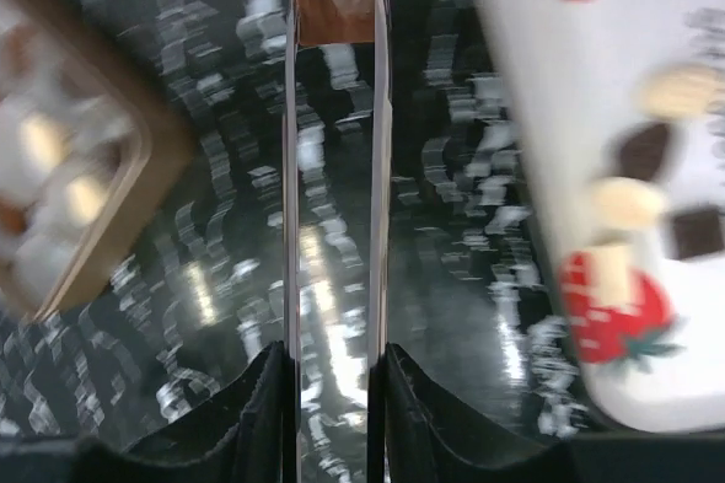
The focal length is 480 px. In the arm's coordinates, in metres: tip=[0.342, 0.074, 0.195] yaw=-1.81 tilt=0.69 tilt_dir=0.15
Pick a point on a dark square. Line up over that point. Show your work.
Dark square: pixel (697, 229)
Spot straight below the gripper: (422, 255)
Error right in the picture ~ 0.152 m
Error up in the picture ~ 0.022 m
Picture right, in the arm's axes = (cos(yaw), sin(yaw)) = (cos(-1.81), sin(-1.81)) = (-0.237, -0.972)
Picture up, in the arm's axes = (-sin(yaw), cos(yaw)) = (0.972, -0.237)
Move = error right * picture right + error up * picture up = 0.152 * (-0.237, -0.972) + 0.022 * (0.972, -0.237) = (-0.015, -0.153) m
Goal = tip + move = (0.342, 0.074) + (-0.015, -0.153) = (0.327, -0.079) m
Distance to move = sqrt((-0.015)**2 + (-0.153)**2) = 0.154 m
Already lined up (within 0.02 m)? 0.154 >= 0.02, so no
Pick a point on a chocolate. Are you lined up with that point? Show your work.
Chocolate: pixel (643, 150)
Spot straight below the gripper: (422, 255)
Error right in the picture ~ 0.119 m
Error up in the picture ~ 0.064 m
Picture right, in the arm's axes = (cos(yaw), sin(yaw)) = (cos(-1.81), sin(-1.81)) = (-0.237, -0.972)
Picture up, in the arm's axes = (-sin(yaw), cos(yaw)) = (0.972, -0.237)
Move = error right * picture right + error up * picture up = 0.119 * (-0.237, -0.972) + 0.064 * (0.972, -0.237) = (0.034, -0.131) m
Goal = tip + move = (0.342, 0.074) + (0.034, -0.131) = (0.376, -0.057) m
Distance to move = sqrt(0.034**2 + (-0.131)**2) = 0.135 m
Lined up (within 0.02 m)? 0.135 >= 0.02, so no
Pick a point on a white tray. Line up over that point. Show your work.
White tray: pixel (574, 58)
Spot straight below the gripper: (422, 255)
Error right in the picture ~ 0.081 m
Error up in the picture ~ 0.114 m
Picture right, in the arm's axes = (cos(yaw), sin(yaw)) = (cos(-1.81), sin(-1.81)) = (-0.237, -0.972)
Picture up, in the arm's axes = (-sin(yaw), cos(yaw)) = (0.972, -0.237)
Move = error right * picture right + error up * picture up = 0.081 * (-0.237, -0.972) + 0.114 * (0.972, -0.237) = (0.092, -0.106) m
Goal = tip + move = (0.342, 0.074) + (0.092, -0.106) = (0.434, -0.032) m
Distance to move = sqrt(0.092**2 + (-0.106)**2) = 0.140 m
Already lined up (within 0.02 m)? 0.140 >= 0.02, so no
